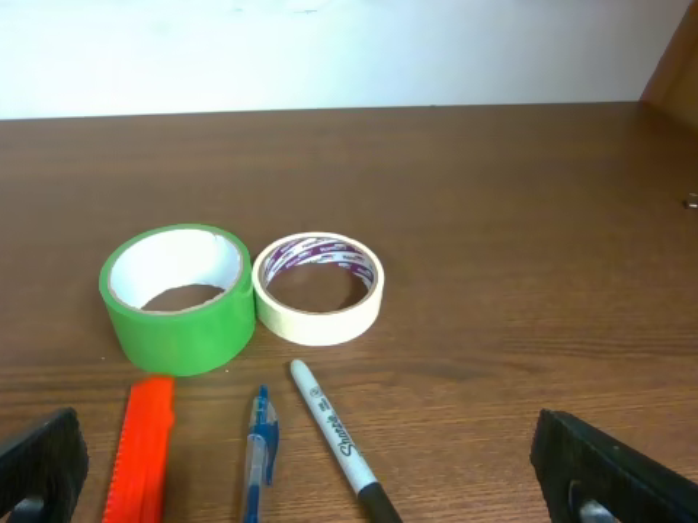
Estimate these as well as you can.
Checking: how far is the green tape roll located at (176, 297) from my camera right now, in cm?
32.6 centimeters, roughly.
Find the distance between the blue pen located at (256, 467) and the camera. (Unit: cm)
It's 23.2 centimeters away.
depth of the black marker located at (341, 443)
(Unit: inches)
That's 9.5 inches.
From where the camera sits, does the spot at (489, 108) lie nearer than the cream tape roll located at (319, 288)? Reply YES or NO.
NO
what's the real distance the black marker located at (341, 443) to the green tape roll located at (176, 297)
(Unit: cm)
I get 16.0 centimeters.
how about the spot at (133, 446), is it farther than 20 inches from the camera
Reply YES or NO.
NO
